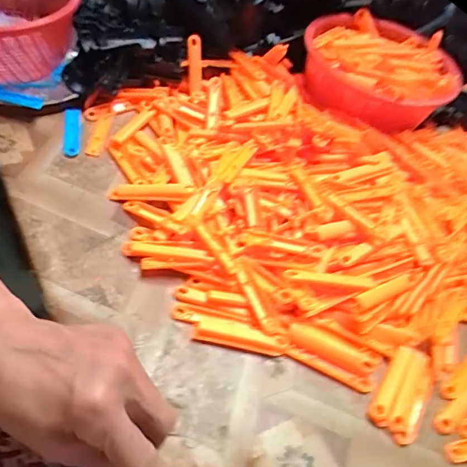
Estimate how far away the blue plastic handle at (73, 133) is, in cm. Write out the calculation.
Edge pixels: (74, 108), (71, 158)
Actual size ≈ 5.3 cm
Size in pixels = √((74 - 71)² + (158 - 108)²) = 50 px
Focal length ≈ 420 px
Depth = focal length × actual size / size in pixels = 420 × 5.3 / 50 = 44.5 cm
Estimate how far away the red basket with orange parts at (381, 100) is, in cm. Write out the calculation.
Edge pixels: (305, 31), (457, 95)
Actual size ≈ 19.9 cm
Size in pixels = √((457 - 305)² + (95 - 31)²) = 165 px
Depth = focal length × actual size / size in pixels = 420 × 19.9 / 165 = 50.7 cm
